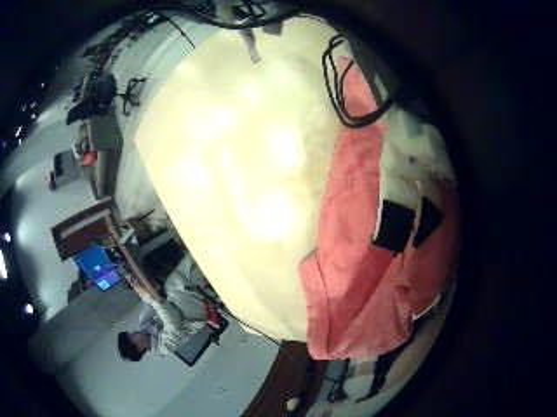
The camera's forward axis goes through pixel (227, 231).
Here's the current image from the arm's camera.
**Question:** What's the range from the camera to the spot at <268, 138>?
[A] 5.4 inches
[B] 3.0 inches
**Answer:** A

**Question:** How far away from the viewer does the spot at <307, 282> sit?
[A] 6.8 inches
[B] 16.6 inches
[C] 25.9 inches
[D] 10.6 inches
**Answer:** A

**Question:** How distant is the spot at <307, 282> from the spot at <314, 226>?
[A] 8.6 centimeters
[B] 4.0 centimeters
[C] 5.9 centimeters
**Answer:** A

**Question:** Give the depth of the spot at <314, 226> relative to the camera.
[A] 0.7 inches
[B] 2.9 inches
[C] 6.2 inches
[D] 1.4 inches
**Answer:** C

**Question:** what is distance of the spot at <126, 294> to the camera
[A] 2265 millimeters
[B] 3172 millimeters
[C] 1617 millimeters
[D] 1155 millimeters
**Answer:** C

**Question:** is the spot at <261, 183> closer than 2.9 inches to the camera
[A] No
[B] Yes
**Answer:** A

